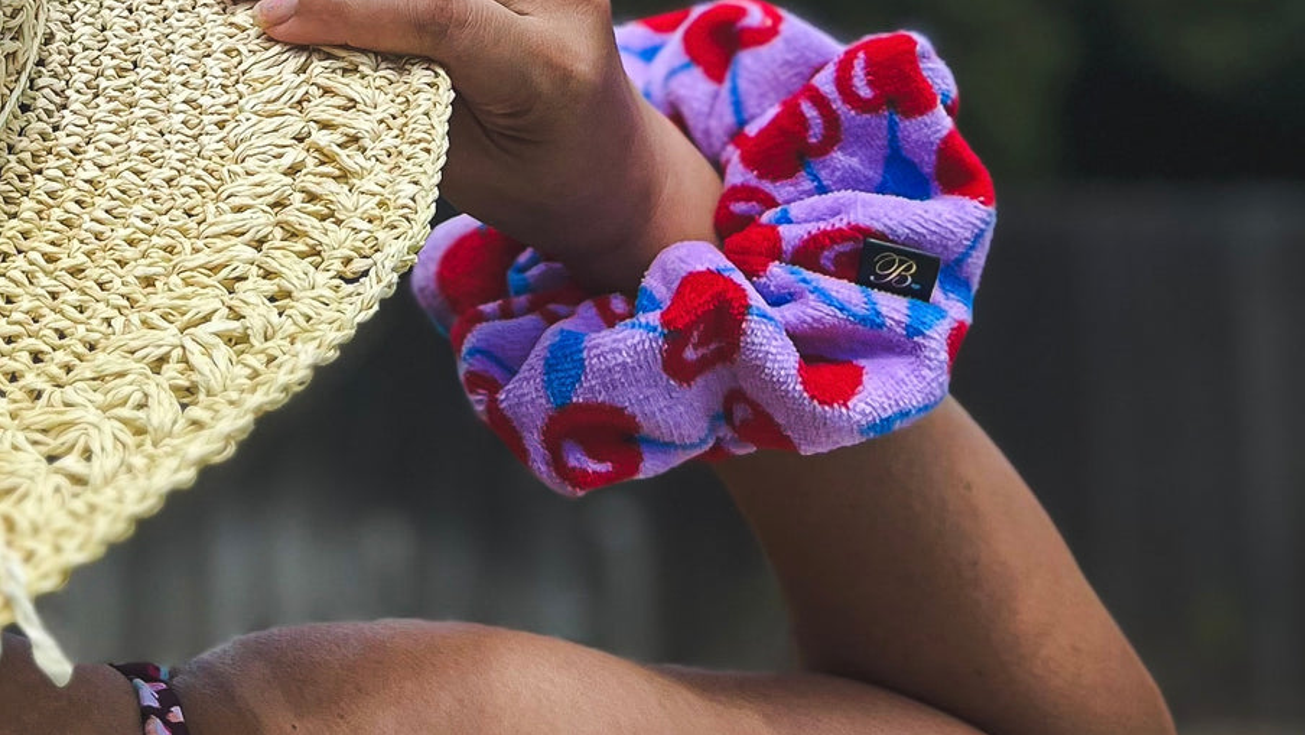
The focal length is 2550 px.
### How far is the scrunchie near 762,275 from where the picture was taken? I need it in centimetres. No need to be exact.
68 centimetres.

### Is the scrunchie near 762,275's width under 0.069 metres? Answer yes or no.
No.

